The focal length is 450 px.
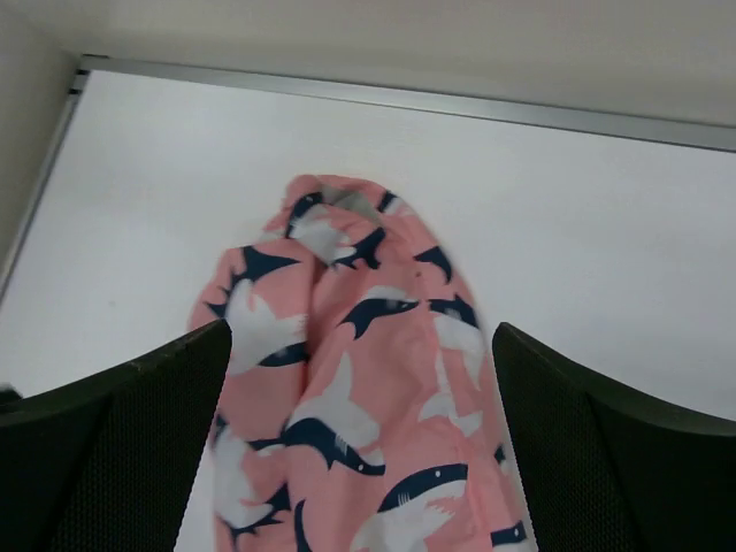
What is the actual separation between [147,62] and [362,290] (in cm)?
41.4

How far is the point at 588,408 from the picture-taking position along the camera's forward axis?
0.083 m

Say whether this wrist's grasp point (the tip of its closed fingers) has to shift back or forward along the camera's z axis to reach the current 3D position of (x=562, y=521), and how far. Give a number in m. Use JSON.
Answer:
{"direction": "back", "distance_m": 0.054}

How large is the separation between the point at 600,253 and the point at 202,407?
38.7 cm

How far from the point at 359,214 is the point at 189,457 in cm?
36.8

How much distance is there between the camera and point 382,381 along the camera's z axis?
0.430m

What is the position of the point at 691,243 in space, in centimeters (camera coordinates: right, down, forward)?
(28.2, -3.1, 40.0)

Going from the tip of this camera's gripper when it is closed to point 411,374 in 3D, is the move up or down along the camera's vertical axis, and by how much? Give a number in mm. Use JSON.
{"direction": "down", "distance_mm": 69}

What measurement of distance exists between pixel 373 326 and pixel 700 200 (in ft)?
1.037

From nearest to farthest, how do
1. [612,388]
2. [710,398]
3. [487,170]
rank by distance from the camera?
[612,388] < [710,398] < [487,170]

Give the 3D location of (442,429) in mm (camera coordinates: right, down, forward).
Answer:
(64, 135, 413)

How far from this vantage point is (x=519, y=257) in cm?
42.9

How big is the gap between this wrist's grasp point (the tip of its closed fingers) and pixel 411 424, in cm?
29.6

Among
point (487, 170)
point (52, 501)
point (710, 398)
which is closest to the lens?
point (52, 501)

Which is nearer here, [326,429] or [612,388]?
[612,388]

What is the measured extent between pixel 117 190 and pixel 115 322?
15.6 centimetres

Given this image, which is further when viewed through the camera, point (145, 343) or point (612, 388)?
point (145, 343)

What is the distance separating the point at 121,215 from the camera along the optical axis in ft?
1.745

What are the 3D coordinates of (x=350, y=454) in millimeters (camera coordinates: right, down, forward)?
(-19, 161, 423)

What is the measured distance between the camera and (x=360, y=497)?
0.413 m

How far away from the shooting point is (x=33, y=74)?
60.1 cm

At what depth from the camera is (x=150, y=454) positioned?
101mm

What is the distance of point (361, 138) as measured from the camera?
0.488 m

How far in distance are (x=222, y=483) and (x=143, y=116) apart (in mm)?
427

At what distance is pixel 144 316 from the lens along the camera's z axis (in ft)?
1.635

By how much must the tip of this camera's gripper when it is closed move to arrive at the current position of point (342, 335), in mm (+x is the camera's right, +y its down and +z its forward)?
(-22, 35, 295)
